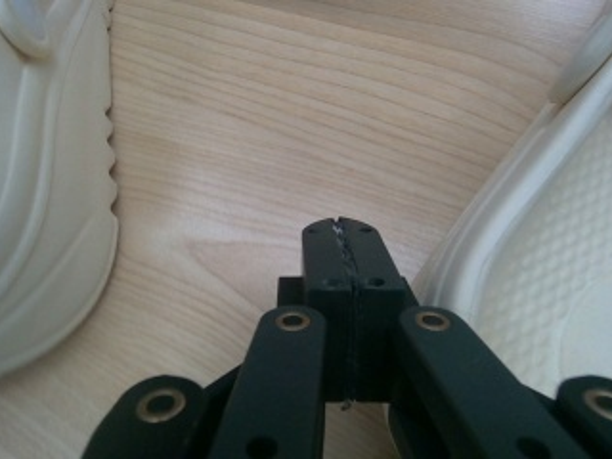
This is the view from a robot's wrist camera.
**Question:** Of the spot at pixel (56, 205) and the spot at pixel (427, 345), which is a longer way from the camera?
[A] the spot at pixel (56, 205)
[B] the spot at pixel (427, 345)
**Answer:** A

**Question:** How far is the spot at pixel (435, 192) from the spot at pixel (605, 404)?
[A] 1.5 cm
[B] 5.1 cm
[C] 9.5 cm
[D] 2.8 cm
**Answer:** C

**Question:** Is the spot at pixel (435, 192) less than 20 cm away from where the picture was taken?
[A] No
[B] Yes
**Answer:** B

